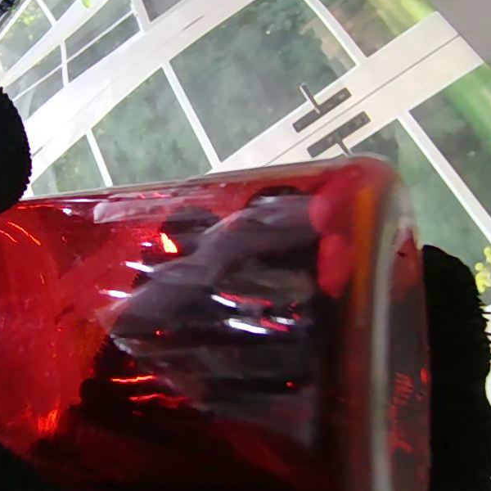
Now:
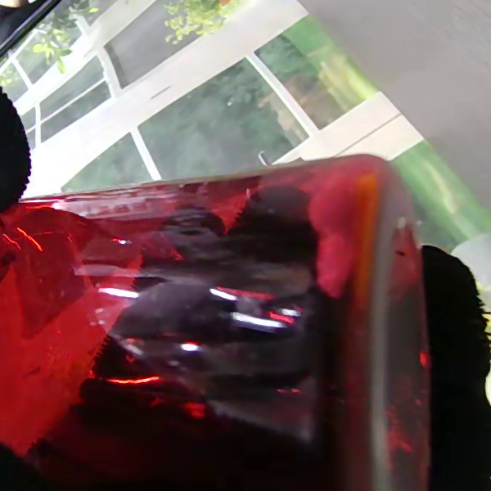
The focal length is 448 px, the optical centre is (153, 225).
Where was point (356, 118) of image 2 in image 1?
[408, 42]
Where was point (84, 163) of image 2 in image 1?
[114, 102]
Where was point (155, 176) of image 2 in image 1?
[190, 114]
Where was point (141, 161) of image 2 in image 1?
[175, 98]
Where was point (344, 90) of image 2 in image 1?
[396, 11]
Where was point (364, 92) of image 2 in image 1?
[418, 12]
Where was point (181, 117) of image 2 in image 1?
[215, 49]
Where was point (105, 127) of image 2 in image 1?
[135, 63]
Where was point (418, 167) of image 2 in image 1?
[475, 94]
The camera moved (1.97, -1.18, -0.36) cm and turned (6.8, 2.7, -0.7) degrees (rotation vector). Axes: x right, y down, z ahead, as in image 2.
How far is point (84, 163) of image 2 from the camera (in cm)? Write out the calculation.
Match in image 1: (114, 102)
Lens distortion: small
Without the rotation = (114, 102) rotated by (-6.8, -2.7, 0.7) degrees = (95, 157)
Disparity in x = 95 - 84 = 11 px
Pixels from centre = 95 - 153 = -58 px
Depth = (focal length * move right - pixels from centre * move ahead) / disparity = (448 * 1.97 - (-58) * (-0.36)) / 11 = (882.56 - 20.88) / 11 = 861.68 / 11 = 78.3 cm
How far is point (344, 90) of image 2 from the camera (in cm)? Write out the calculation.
Match in image 1: (396, 11)
Lens distortion: small
Without the rotation = (396, 11) rotated by (-6.8, -2.7, 0.7) degrees = (361, 80)
Disparity in x = 361 - 344 = 17 px
Pixels from centre = 361 - 153 = 208 px
Depth = (focal length * move right - pixels from centre * move ahead) / disparity = (448 * 1.97 - 208 * (-0.36)) / 17 = (882.56 - (-74.88)) / 17 = 957.44 / 17 = 56.3 cm
